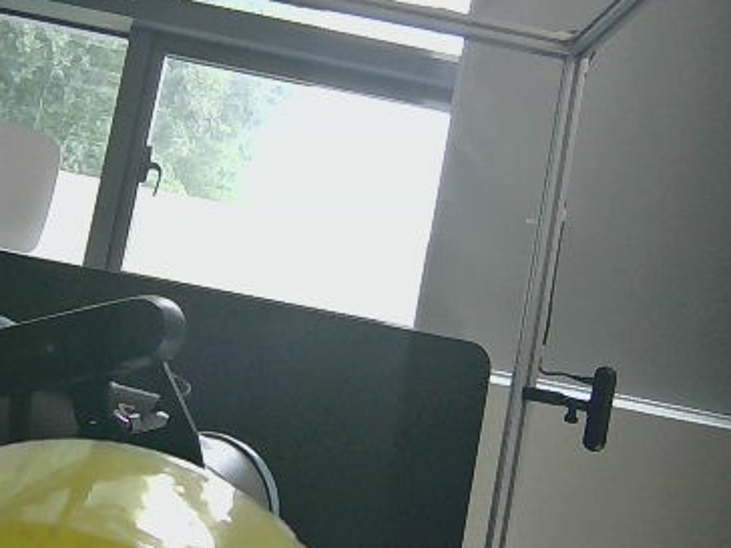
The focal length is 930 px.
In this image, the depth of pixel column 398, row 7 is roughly 1424 millimetres.
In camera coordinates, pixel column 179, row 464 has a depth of 140 millimetres.
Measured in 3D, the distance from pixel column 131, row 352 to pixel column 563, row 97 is 1246 millimetres.
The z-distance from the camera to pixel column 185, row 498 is 125 millimetres.
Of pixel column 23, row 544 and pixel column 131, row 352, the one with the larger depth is pixel column 131, row 352.
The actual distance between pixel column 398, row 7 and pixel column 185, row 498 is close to 1371 millimetres.
